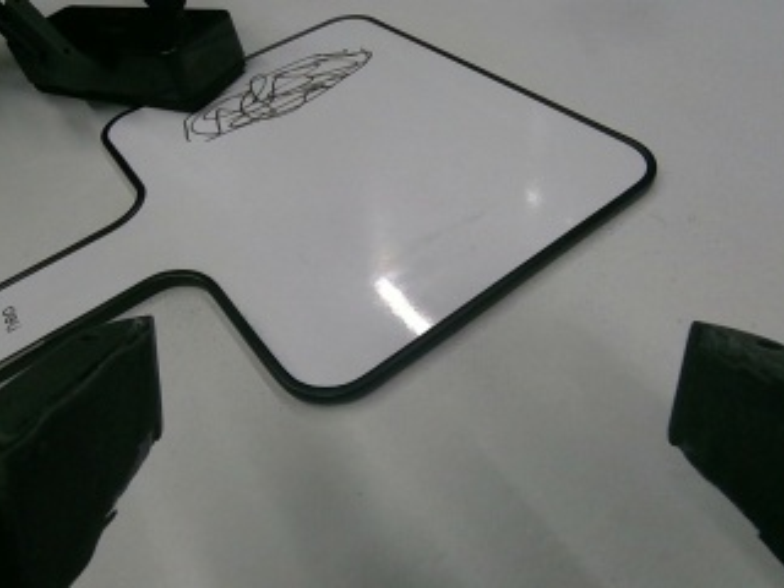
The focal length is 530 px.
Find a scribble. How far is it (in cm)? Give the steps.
Pixel: (285, 89)
Edges: (184, 125), (369, 59)
Apparent span = √((369 − 184)² + (125 − 59)²) = 196 px
Real span ≈ 9.9 cm
Distance from the camera = focal length × real span / apparent span = 530 × 9.9 / 196 = 26.8 cm
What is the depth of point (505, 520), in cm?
13.0
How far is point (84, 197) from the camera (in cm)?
23.4
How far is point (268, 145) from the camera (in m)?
0.236
